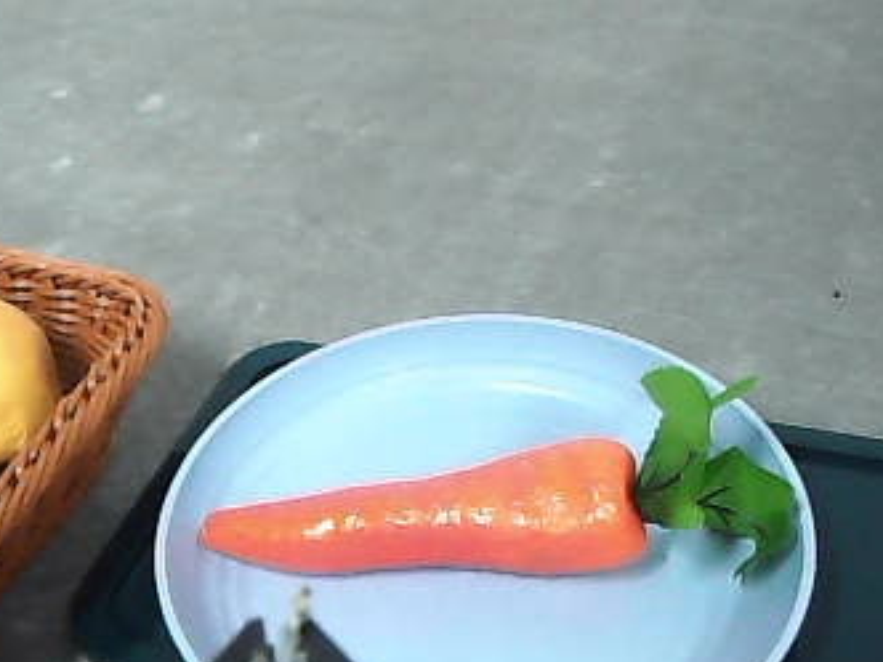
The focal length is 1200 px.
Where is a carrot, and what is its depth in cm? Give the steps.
Position in the image: (551, 509)
Edges: (242, 560), (633, 498)
Size in pixels = √((633 - 242)² + (560 - 498)²) = 396 px
Real size ≈ 12.5 cm
Depth = focal length × real size / size in pixels = 1200 × 12.5 / 396 = 37.9 cm
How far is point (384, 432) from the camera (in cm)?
43.5
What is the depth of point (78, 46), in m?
0.76
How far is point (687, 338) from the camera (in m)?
0.47
